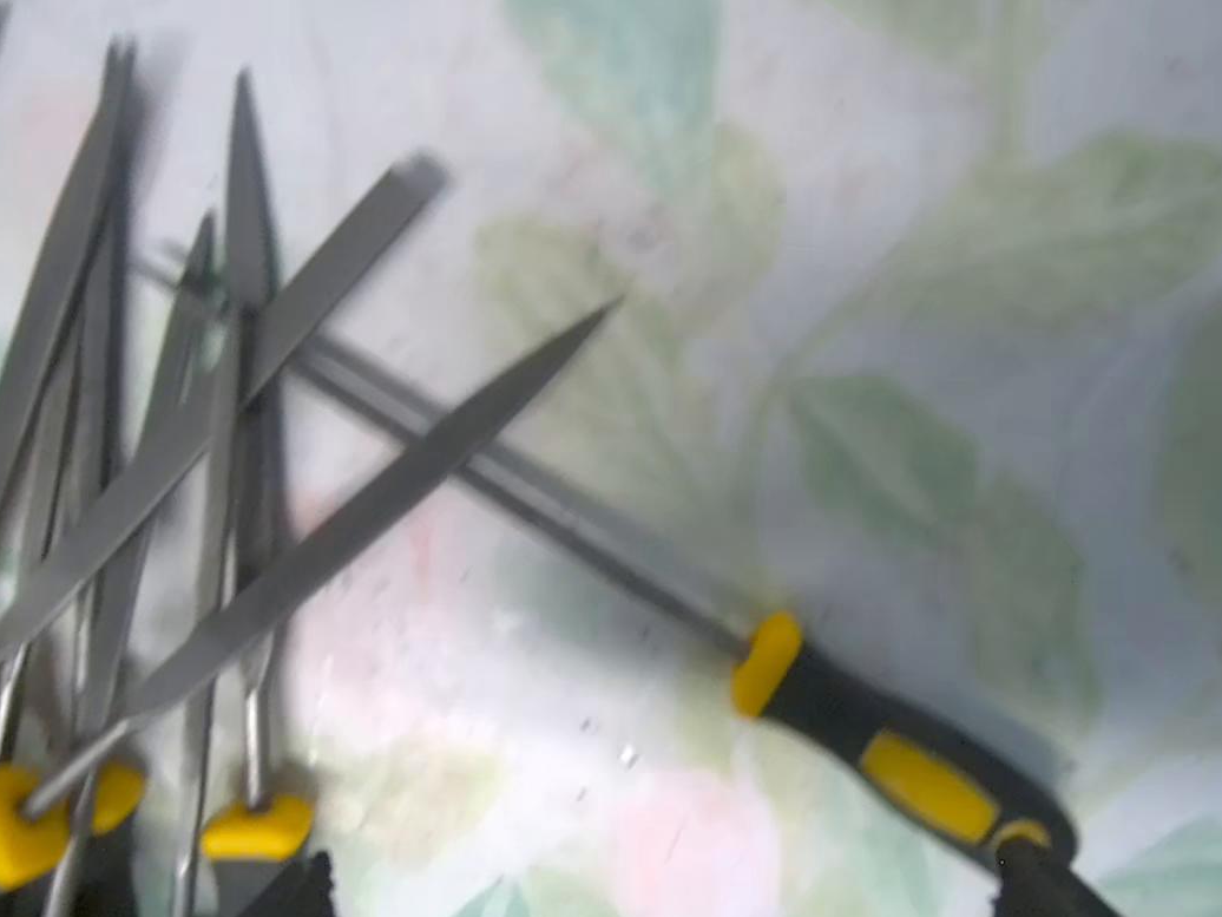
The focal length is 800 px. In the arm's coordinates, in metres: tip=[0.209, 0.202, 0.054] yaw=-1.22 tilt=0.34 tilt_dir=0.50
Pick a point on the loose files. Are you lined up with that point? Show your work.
Loose files: at (79, 459)
Spot straight below the gripper: (657, 694)
Gap right in the picture: about -0.099 m
Gap up in the picture: about 0.040 m
Picture right, in the arm's axes = (cos(yaw), sin(yaw)) = (cos(-1.22), sin(-1.22)) = (0.344, -0.939)
Picture up, in the arm's axes = (-sin(yaw), cos(yaw)) = (0.939, 0.344)
Move = gap right * picture right + gap up * picture up = -0.099 * (0.344, -0.939) + 0.040 * (0.939, 0.344) = (0.004, 0.107) m
Goal = tip + move = (0.209, 0.202) + (0.004, 0.107) = (0.213, 0.309) m
Length of the move = sqrt(0.004^2 + 0.107^2) = 0.107 m
Lined up (within 0.02 m)? 0.107 >= 0.02, so no
